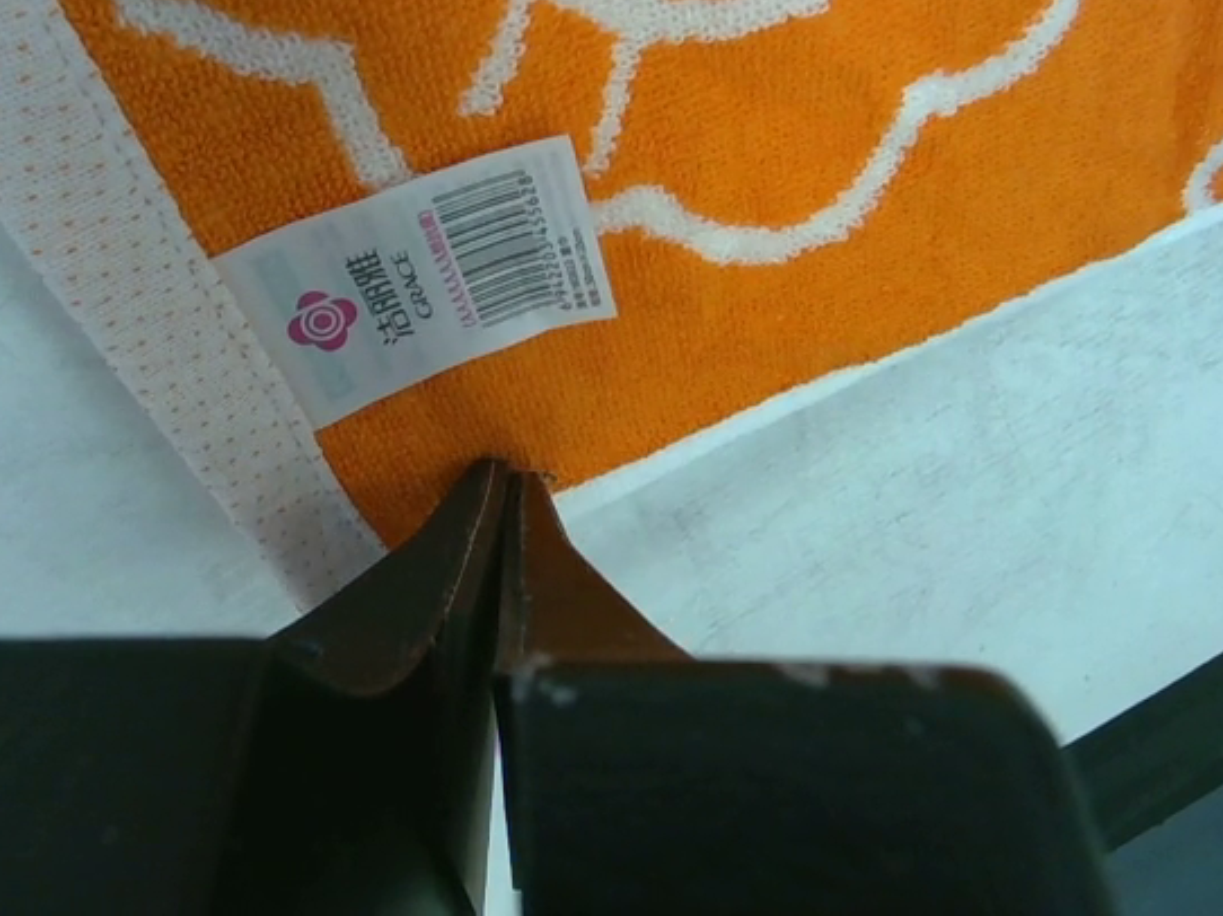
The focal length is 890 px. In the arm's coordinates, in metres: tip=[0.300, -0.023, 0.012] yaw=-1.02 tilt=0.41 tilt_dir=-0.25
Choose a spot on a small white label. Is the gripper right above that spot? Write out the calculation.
Small white label: at (386, 289)
Where the gripper would land: (501, 478)
Gap right in the image: about -0.016 m
Gap up in the image: about 0.040 m
Image right, in the arm's axes = (cos(yaw), sin(yaw)) = (cos(-1.02), sin(-1.02)) = (0.523, -0.852)
Image up, in the arm's axes = (-sin(yaw), cos(yaw)) = (0.852, 0.523)
Move = gap right * image right + gap up * image up = -0.016 * (0.523, -0.852) + 0.040 * (0.852, 0.523) = (0.026, 0.035) m
Goal = tip + move = (0.300, -0.023) + (0.026, 0.035) = (0.326, 0.012) m
Distance to move = sqrt(0.026^2 + 0.035^2) = 0.044 m
Lined up (within 0.02 m)? 0.044 >= 0.02, so no
